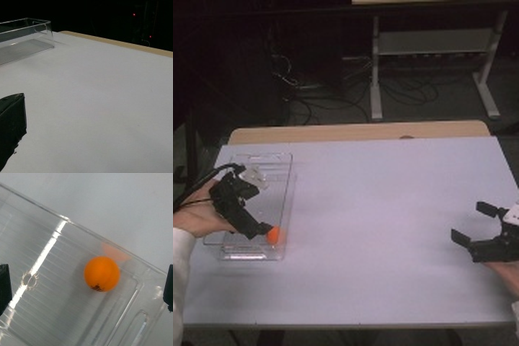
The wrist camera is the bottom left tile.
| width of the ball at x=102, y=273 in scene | 3.9cm |
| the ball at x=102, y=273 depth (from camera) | 16.4cm |
